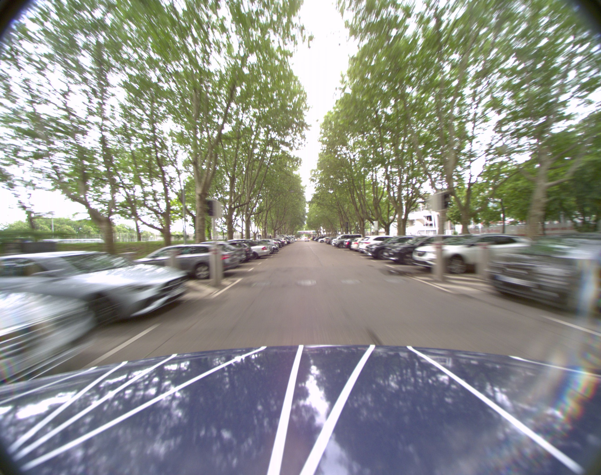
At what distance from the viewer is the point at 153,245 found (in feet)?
89.1

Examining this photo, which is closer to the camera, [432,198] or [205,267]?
[432,198]

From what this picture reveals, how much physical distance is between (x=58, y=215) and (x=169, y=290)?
27.0 meters

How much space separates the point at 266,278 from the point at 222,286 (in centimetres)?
182

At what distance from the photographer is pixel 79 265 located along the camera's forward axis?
4.50 metres

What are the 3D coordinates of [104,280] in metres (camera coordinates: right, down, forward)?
(-3.94, 0.82, 4.22)

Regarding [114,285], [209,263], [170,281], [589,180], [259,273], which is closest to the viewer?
[114,285]

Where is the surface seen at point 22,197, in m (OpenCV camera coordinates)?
(-28.09, -4.24, 21.27)

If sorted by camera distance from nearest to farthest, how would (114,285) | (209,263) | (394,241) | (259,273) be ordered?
(114,285)
(209,263)
(259,273)
(394,241)

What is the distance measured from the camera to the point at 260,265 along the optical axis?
12861 millimetres

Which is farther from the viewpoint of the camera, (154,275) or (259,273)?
(259,273)

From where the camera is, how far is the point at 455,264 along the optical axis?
807 centimetres

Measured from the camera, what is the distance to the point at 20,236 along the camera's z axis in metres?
12.1

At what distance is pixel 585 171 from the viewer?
29.6 metres

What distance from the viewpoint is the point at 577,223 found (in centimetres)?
2905

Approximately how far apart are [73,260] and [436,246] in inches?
389

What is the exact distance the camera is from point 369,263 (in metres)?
10.8

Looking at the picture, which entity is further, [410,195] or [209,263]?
[410,195]

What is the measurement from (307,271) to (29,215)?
28.3 meters

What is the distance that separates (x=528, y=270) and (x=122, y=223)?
170 feet

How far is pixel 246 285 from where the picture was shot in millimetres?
7644

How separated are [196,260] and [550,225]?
5240cm

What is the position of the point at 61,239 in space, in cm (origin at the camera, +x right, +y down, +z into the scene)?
(-1594, -1, 1401)
